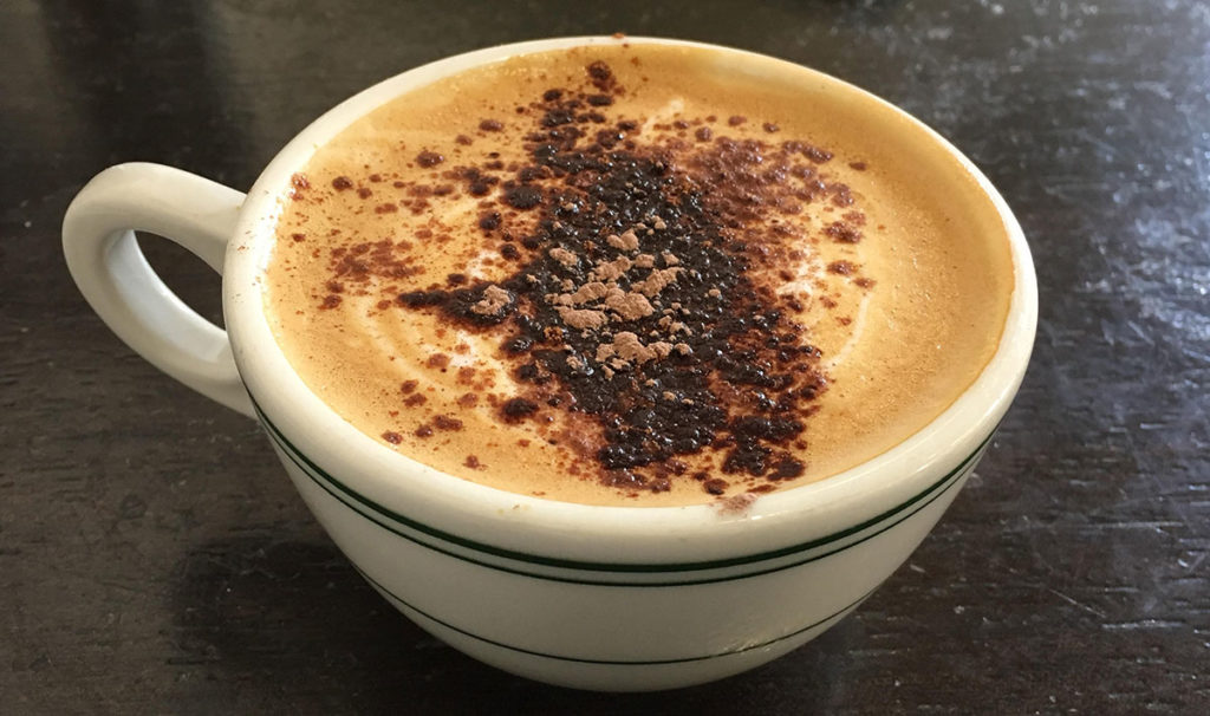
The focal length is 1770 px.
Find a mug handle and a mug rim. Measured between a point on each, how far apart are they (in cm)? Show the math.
Mug handle: pixel (136, 278), depth ≈ 25.7 cm
Mug rim: pixel (573, 520), depth ≈ 19.9 cm
Difference across the image ≈ 7.1 cm
Depth difference = 25.7 - 19.9 = 5.8 cm
Straight-line distance = √(difference across the image² + depth difference²) = √(7.1² + 5.8²) = 9.2 cm
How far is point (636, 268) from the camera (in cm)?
24.7
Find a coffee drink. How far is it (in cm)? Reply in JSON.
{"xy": [639, 278], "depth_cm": 24.6}
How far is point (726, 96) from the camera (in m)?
0.281
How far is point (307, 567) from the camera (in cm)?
25.4
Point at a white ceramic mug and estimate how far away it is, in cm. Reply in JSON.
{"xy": [506, 539], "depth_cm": 20.0}
